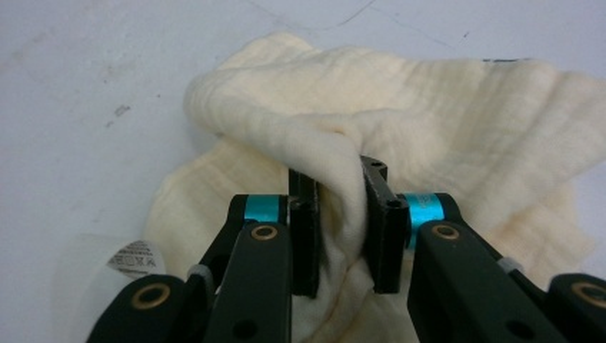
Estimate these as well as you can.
Question: Does the white label seen at (132, 259) sit beyond the 60 mm mark from the camera?
Answer: yes

Question: What distance separates the white label seen at (132, 259) from the cloth seen at (400, 122)? Roughly is fine.
Answer: 106 mm

Question: Depth order question: does the cloth seen at (400, 122) come after pixel (35, 122) going away from the camera?
Answer: no

Question: what depth is pixel (283, 96) at
Roughly is fine.
Answer: 131 mm

Question: Which is closer to where the photo was taken from, pixel (200, 99) or pixel (165, 145)?
Answer: pixel (200, 99)

Question: which is deeper pixel (585, 115) or pixel (220, 137)
Answer: pixel (220, 137)

Question: What's the range from the camera to pixel (450, 102)? Roughly is fine.
Answer: 126 mm

